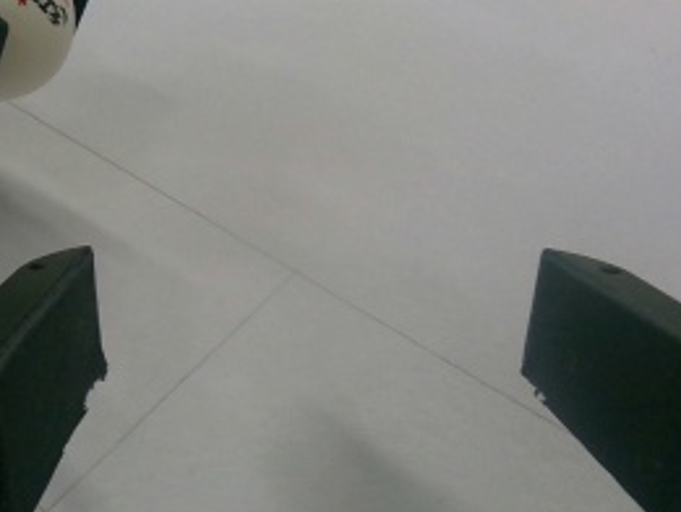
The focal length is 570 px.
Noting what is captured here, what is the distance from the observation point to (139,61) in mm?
251

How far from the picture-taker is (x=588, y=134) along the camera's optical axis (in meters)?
0.24

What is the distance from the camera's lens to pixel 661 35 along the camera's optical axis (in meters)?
0.30

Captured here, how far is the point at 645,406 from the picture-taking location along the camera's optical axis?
0.07m

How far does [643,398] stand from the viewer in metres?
0.07

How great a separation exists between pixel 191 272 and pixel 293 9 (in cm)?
18.3

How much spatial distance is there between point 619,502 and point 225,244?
4.85 inches

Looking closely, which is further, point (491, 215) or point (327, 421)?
point (491, 215)

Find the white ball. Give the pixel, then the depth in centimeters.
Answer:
(11, 6), 10.9 centimeters

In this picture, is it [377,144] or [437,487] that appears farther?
[377,144]

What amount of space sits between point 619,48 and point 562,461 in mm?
218

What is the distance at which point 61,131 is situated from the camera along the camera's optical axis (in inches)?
8.32

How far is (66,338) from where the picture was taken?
7.6cm

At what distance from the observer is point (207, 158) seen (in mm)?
208

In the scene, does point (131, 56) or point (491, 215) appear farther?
point (131, 56)

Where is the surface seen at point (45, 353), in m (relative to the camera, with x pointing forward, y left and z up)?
(0.071, 0.039, -0.013)

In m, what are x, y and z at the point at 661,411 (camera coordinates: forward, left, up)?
(0.072, -0.037, -0.018)

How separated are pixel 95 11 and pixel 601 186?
9.90 inches
